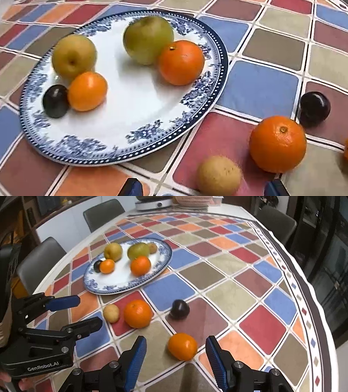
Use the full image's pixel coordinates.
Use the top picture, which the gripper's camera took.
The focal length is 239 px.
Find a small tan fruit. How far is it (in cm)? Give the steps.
Location: (219, 177)
Edges: (197, 167), (239, 188)
Size in the image = √((239 − 197)² + (188 − 167)²) = 47 px
Real size ≈ 2.9 cm
Depth = focal length × real size / size in the image = 239 × 2.9 / 47 = 14.7 cm
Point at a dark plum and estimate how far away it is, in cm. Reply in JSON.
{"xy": [314, 108], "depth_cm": 17.9}
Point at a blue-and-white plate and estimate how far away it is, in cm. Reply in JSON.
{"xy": [128, 126], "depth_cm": 18.3}
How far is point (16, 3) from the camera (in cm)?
42.7
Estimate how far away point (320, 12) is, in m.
0.324
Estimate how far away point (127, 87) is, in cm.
21.3
